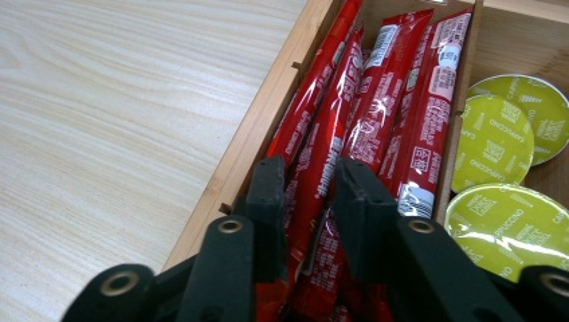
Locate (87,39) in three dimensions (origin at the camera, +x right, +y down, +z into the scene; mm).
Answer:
(-167, -103, 246)

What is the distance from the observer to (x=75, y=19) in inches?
10.12

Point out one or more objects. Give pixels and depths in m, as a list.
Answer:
- red sachet (322, 172): 0.105 m

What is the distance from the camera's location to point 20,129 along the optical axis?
21.0cm

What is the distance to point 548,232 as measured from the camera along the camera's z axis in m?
0.121

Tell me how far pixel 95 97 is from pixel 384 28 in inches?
8.18

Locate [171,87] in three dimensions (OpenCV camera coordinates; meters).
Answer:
(-0.086, -0.055, 0.221)

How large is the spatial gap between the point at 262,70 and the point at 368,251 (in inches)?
7.24

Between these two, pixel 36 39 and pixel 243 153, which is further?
pixel 36 39

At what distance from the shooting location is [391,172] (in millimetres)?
109

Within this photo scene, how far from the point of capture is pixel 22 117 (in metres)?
0.214

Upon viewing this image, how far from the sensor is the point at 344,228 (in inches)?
3.17

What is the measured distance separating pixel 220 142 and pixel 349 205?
5.52 inches

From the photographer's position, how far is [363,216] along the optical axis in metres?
0.069

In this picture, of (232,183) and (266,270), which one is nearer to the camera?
(266,270)

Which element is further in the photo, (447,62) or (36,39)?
(36,39)

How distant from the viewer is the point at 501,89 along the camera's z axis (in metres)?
0.151
